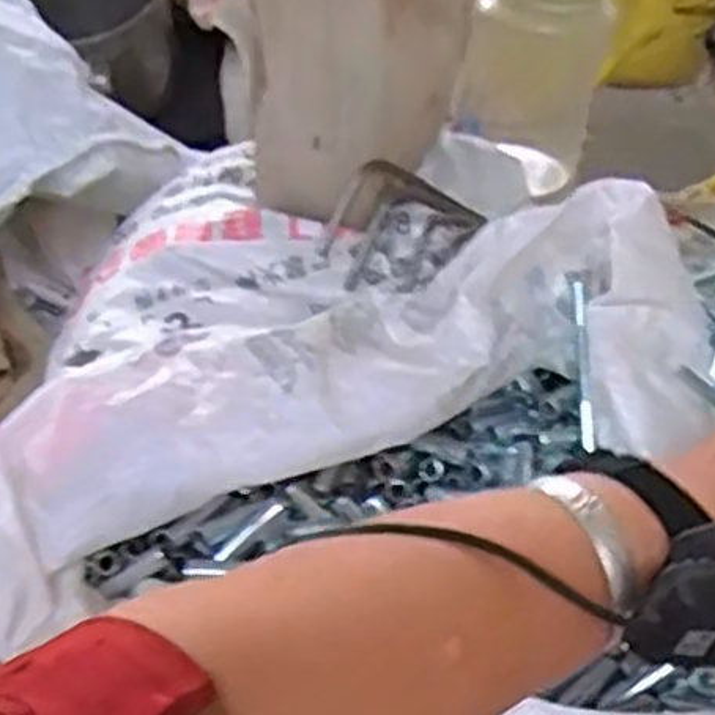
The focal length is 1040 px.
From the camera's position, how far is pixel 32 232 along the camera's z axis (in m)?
0.825

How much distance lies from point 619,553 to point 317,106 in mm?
340

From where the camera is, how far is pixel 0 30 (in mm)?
744

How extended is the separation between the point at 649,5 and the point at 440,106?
2.227 feet

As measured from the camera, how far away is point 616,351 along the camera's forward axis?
1.709 ft

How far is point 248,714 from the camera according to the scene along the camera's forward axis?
244 millimetres

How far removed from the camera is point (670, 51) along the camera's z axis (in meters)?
2.225

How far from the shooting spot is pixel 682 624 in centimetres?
31.7

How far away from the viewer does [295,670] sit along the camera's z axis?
0.255m

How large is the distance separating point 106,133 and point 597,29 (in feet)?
1.049

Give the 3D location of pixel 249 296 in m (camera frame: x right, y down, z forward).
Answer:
(-0.064, -0.033, 0.609)

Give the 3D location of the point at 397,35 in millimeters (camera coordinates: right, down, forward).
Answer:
(17, -166, 596)

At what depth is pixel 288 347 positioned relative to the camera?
0.504m

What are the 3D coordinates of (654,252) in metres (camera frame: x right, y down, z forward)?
(0.138, -0.046, 0.539)

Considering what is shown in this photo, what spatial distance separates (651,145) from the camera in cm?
230.3
